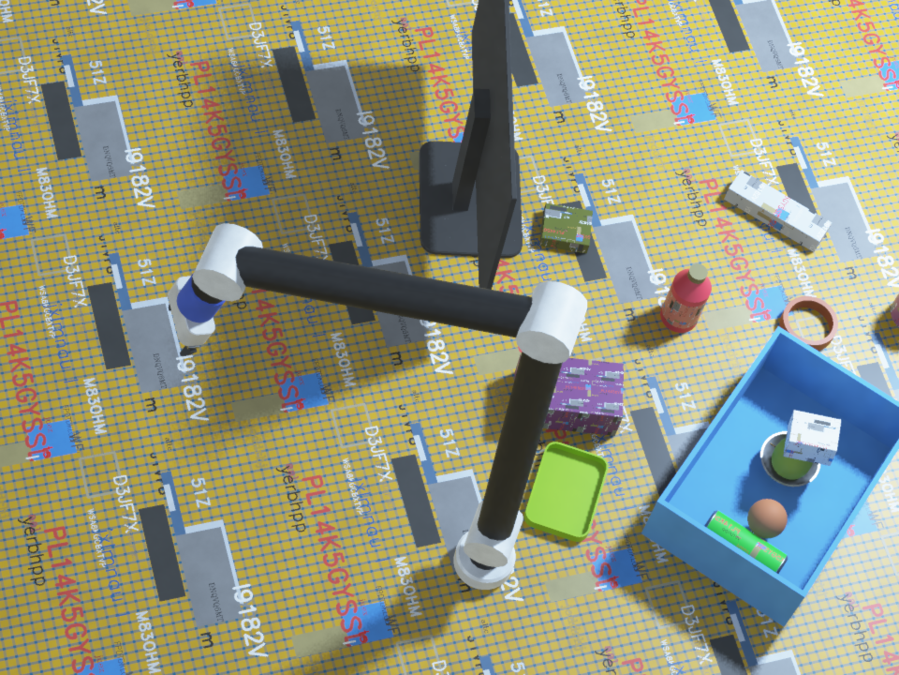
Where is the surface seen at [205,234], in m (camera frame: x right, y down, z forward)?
(-0.397, -0.167, 3.559)

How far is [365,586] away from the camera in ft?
10.819

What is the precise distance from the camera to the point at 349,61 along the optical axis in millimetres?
3762

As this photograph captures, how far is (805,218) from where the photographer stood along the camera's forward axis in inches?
144.82

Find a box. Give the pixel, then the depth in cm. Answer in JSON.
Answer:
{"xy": [777, 211], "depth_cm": 367.9}

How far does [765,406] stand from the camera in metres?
3.531

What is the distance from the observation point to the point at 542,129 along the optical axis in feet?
12.280

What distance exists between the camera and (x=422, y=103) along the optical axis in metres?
3.738

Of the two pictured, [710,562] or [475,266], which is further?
[475,266]

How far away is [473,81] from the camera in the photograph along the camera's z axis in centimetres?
364.7

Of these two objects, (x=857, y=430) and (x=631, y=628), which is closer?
(x=631, y=628)

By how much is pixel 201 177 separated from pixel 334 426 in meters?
0.500

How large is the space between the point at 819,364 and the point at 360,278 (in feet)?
3.256

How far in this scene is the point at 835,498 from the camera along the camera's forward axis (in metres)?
3.466

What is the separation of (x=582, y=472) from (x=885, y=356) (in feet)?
1.868

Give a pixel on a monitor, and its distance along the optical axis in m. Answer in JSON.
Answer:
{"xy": [479, 164], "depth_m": 3.515}

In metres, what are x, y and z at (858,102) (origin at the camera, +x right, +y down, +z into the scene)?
(0.720, -0.413, 3.855)

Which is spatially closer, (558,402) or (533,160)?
(558,402)

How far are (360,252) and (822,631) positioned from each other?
3.135 ft
